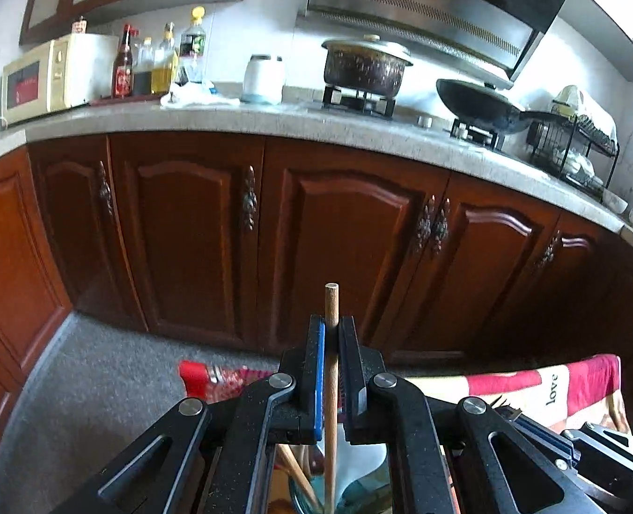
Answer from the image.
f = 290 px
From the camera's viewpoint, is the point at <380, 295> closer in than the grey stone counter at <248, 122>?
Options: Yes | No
No
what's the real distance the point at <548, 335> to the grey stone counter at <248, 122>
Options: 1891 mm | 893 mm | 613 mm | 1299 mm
1299 mm
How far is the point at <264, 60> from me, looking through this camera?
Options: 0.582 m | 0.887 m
0.582 m
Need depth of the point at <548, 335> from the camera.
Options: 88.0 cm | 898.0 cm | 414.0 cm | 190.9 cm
88.0 cm
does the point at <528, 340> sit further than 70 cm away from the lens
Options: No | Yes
Yes
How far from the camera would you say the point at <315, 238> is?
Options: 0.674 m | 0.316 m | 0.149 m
0.674 m
